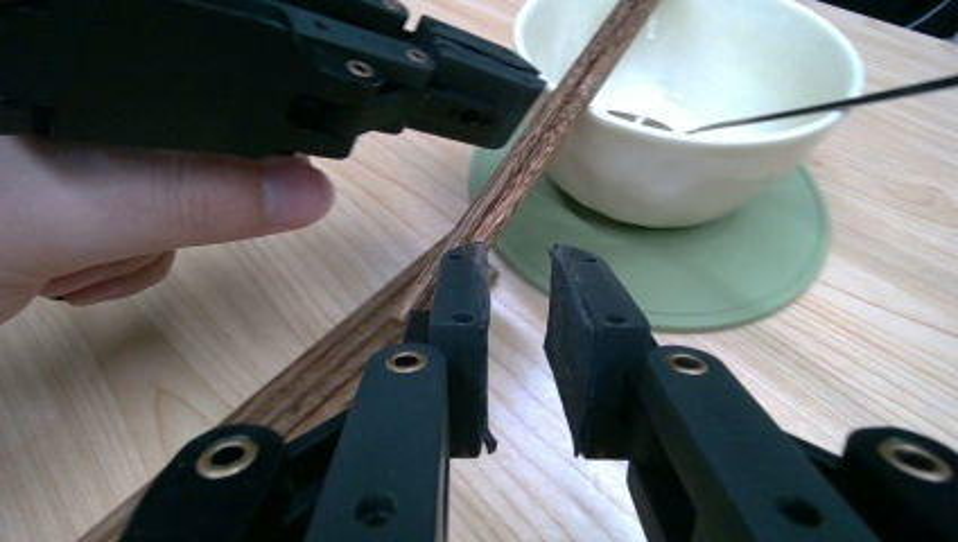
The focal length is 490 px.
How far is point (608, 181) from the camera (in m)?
0.170
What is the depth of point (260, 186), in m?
0.110
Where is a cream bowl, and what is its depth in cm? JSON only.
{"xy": [737, 59], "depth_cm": 21.3}
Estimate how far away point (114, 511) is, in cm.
14.5
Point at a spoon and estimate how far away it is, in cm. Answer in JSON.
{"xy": [850, 102], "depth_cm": 14.9}
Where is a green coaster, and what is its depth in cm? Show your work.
Pixel: (710, 276)
Edges: (505, 258), (828, 246)
Size in the image = √((828 − 505)² + (258 − 246)²) = 323 px
Real size ≈ 13.5 cm
Distance from the camera = focal length × real size / size in the image = 490 × 13.5 / 323 = 20.5 cm
